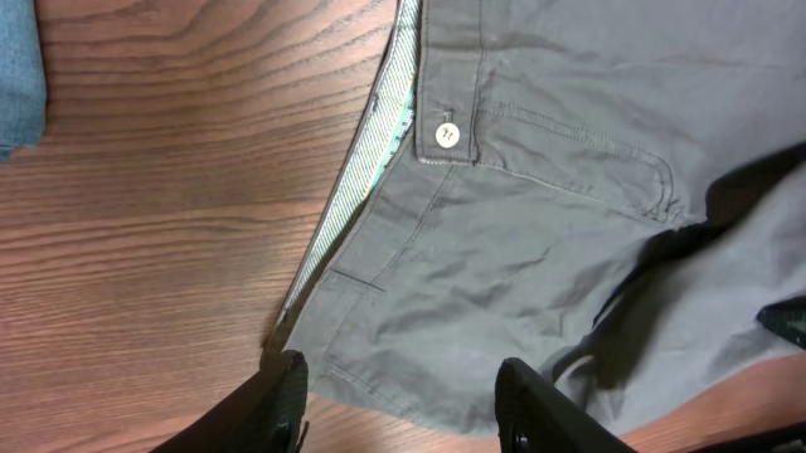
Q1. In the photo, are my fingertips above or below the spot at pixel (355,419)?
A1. above

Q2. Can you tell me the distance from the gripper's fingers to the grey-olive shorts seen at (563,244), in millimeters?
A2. 259 millimeters

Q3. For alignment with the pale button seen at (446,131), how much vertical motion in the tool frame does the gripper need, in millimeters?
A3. 11 millimeters up

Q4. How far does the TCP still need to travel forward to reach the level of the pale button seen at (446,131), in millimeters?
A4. 199 millimeters

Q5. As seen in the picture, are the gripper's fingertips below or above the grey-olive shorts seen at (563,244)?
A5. below

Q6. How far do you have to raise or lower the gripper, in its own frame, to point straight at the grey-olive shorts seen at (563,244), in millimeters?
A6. 81 millimeters down

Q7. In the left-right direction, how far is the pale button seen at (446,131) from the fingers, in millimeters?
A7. 28 millimeters right

